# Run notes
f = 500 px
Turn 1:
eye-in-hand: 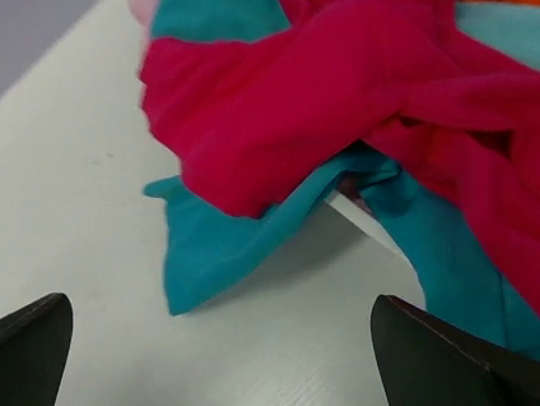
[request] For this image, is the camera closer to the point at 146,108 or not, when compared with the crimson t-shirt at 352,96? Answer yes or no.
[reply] no
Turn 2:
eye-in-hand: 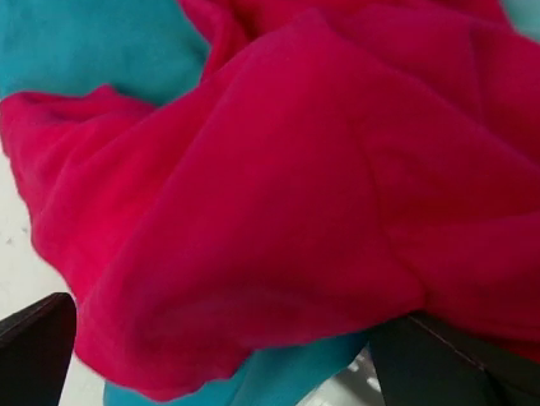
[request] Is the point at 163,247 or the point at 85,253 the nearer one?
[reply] the point at 163,247
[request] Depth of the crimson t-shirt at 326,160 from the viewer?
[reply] roughly 131 mm
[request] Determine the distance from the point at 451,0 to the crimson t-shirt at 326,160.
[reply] roughly 81 mm
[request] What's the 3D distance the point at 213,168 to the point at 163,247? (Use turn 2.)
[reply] roughly 27 mm
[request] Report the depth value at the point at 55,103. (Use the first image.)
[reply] roughly 528 mm
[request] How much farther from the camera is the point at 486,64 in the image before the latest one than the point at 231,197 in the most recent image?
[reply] 161 mm
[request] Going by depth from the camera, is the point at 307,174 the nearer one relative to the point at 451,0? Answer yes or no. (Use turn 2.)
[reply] yes
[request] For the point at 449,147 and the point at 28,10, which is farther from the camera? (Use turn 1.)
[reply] the point at 28,10
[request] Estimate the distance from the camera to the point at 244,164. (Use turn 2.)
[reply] roughly 137 mm
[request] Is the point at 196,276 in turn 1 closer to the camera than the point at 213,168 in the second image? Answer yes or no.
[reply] no
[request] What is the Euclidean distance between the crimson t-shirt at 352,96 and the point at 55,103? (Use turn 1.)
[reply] roughly 380 mm
